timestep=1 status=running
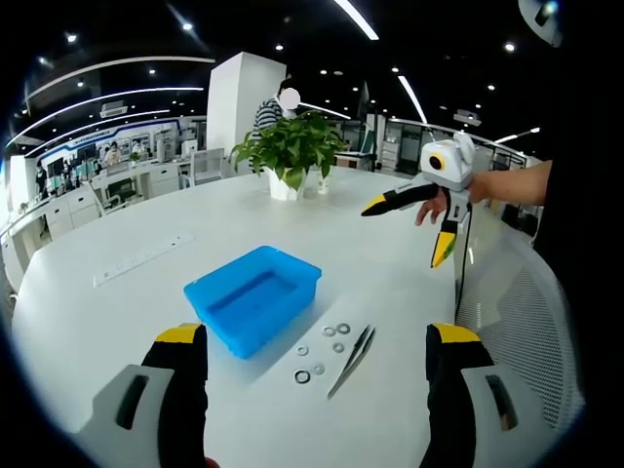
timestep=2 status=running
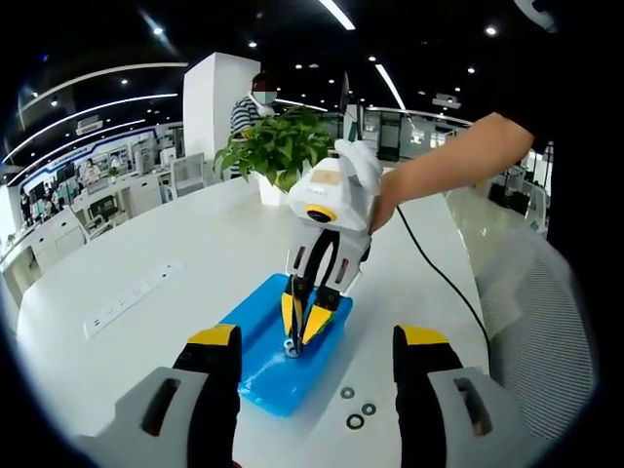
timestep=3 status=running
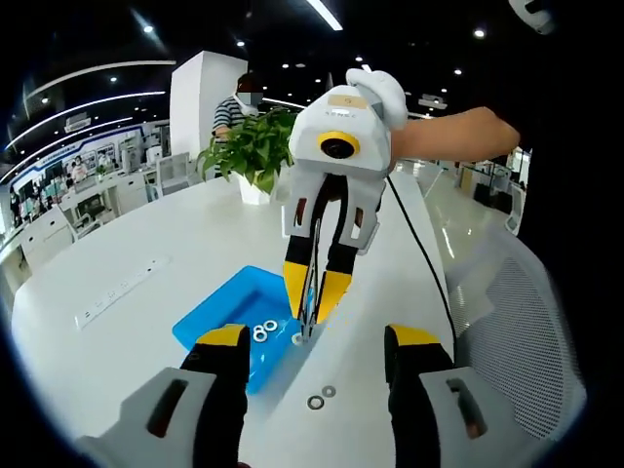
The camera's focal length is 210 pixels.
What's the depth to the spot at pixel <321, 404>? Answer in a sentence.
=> It's roughly 17 cm from the lens.
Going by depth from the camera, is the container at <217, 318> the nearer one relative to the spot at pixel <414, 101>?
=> Yes
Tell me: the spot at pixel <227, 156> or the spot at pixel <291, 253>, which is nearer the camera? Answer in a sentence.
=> The spot at pixel <291, 253> is the nearer one.
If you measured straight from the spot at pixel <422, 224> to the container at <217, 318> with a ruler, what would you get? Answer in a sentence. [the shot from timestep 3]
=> It's about 63 cm.
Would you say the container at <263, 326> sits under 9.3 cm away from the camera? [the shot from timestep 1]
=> No
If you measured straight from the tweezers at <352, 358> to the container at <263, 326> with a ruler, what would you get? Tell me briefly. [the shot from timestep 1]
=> ~11 cm
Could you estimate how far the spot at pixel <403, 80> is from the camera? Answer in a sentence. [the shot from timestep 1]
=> The camera is 307 cm from the spot at pixel <403, 80>.
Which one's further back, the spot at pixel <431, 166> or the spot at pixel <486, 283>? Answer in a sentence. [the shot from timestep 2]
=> The spot at pixel <486, 283> lies farther out.
